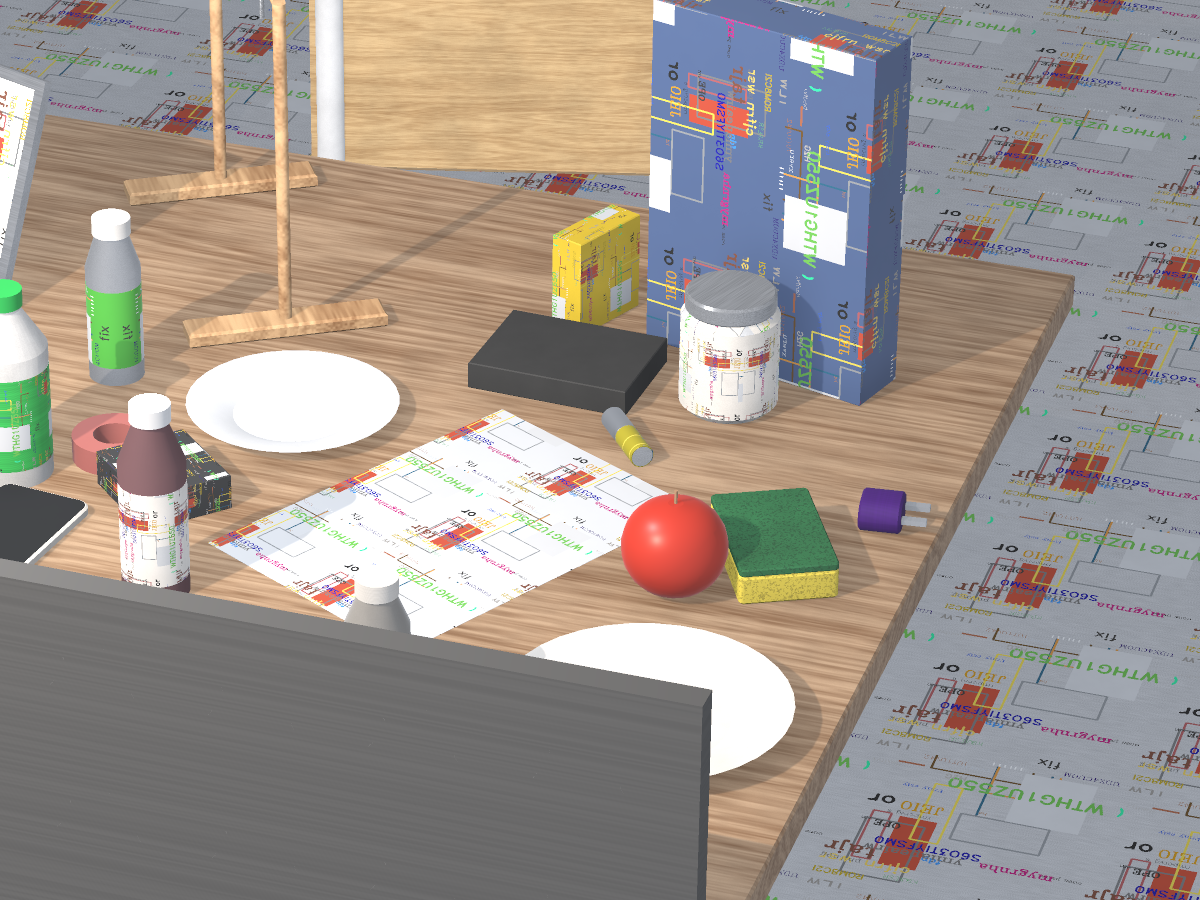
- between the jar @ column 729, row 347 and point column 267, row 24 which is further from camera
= point column 267, row 24
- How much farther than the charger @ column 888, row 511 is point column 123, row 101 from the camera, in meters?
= 2.71
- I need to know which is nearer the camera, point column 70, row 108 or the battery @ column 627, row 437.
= battery @ column 627, row 437
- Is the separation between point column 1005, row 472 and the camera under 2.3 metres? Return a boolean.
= false
